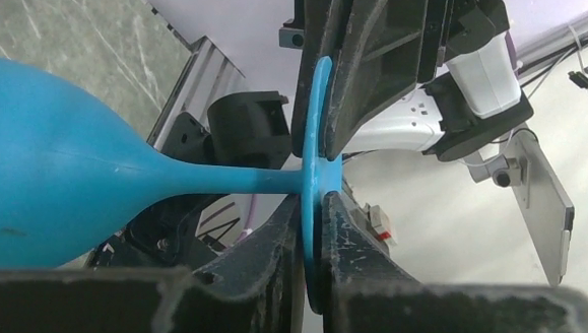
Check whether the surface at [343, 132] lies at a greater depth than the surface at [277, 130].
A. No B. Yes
A
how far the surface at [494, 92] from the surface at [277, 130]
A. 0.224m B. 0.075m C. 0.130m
A
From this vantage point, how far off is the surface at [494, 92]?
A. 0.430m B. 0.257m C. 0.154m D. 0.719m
A
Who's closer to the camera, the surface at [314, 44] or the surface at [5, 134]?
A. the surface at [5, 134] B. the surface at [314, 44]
A
